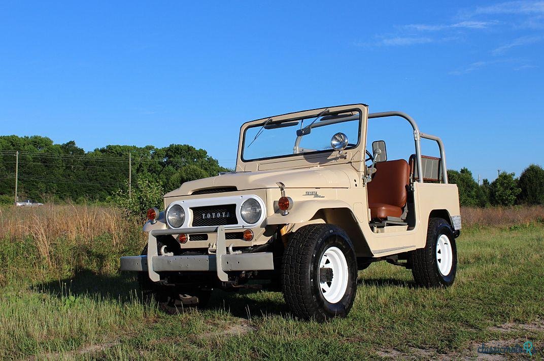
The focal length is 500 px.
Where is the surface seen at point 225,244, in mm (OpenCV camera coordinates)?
(-405, 559, 4332)

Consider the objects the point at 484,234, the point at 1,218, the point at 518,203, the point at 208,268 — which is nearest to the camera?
the point at 208,268

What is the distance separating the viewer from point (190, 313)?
5.21 m

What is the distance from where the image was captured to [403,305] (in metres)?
5.13

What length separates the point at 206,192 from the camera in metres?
4.94

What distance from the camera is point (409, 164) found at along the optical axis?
6949 millimetres

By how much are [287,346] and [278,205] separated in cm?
124

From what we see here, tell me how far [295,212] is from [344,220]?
3.32ft

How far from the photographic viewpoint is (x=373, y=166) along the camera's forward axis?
5.84m

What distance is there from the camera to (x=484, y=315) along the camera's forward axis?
15.3 ft

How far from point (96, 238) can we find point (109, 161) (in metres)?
41.1

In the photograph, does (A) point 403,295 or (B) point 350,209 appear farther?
(A) point 403,295

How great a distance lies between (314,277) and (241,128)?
124 inches

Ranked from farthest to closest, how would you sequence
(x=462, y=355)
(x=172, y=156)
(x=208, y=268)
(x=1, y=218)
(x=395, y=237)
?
(x=172, y=156)
(x=1, y=218)
(x=395, y=237)
(x=208, y=268)
(x=462, y=355)

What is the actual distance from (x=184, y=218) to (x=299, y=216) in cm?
129

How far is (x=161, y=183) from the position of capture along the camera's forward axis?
11.7 metres

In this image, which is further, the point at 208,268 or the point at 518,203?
the point at 518,203

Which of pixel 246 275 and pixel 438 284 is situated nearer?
pixel 246 275

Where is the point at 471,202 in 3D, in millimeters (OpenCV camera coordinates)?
(12228, 1355, 30516)

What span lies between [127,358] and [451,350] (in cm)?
231

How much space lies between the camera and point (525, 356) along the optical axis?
11.2ft

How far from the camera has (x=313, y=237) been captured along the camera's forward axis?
169 inches

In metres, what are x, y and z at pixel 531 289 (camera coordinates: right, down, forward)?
(3.06, 1.28, 5.86)
